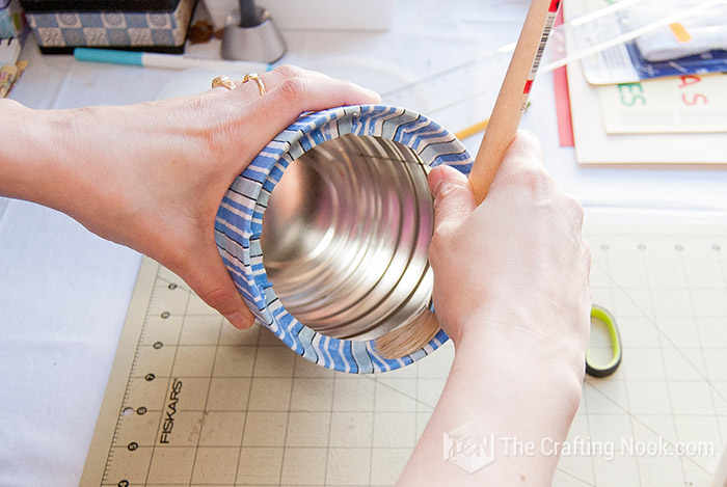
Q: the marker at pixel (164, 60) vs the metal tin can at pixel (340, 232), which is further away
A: The marker.
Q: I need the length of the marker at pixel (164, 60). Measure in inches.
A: 4.5 in.
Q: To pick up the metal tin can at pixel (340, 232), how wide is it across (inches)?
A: 4.6 in.
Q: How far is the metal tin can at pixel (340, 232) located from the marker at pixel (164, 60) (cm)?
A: 18.7 cm.
